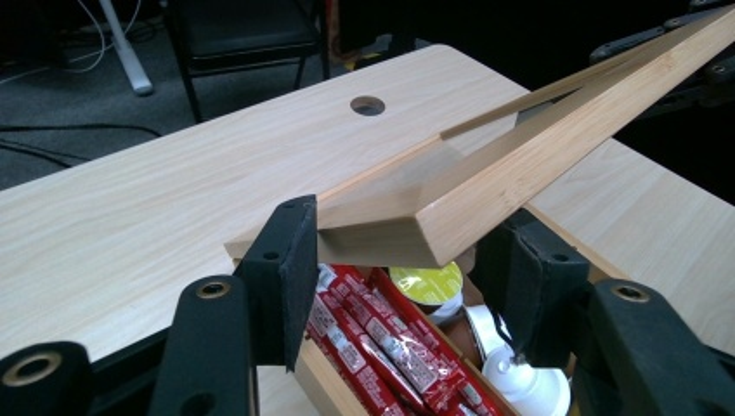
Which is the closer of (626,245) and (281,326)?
(281,326)

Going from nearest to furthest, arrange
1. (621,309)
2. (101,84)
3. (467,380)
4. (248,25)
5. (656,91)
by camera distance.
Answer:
1. (621,309)
2. (656,91)
3. (467,380)
4. (248,25)
5. (101,84)

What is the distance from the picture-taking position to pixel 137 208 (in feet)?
1.242

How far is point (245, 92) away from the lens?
1.610 meters

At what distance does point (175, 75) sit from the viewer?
1.656 metres

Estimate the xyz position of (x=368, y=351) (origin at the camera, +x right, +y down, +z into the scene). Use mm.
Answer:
(2, 90, 233)

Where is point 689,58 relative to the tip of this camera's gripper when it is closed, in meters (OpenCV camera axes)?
(0.115, -0.064, 0.032)

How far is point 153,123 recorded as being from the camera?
1431 millimetres

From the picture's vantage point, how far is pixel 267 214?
38.9 cm

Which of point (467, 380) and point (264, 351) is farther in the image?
point (467, 380)

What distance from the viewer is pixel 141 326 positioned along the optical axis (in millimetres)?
301

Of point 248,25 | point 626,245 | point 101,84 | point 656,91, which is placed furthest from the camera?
point 101,84

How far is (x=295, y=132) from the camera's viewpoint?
18.97 inches

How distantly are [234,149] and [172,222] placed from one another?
120 millimetres

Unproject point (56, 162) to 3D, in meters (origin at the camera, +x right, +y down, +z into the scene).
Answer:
(-1.048, -0.152, 1.261)

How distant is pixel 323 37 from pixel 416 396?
113.5cm

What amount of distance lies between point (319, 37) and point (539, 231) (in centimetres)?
116.3

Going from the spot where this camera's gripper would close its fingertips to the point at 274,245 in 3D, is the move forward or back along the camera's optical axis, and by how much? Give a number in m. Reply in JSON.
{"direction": "back", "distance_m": 0.032}

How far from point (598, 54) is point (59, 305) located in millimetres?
448

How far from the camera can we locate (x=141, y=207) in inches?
14.97

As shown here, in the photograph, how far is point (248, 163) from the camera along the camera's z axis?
43.6 centimetres

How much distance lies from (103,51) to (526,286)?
2101 mm

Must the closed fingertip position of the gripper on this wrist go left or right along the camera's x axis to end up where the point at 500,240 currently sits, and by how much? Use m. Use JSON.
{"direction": "right", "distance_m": 0.022}

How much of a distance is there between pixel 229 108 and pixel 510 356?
1529 millimetres

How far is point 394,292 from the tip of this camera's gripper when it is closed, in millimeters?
151

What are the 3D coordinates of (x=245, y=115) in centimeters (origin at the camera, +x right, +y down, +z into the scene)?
(-15.9, -12.2, 49.6)

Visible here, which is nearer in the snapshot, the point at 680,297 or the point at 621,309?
the point at 621,309
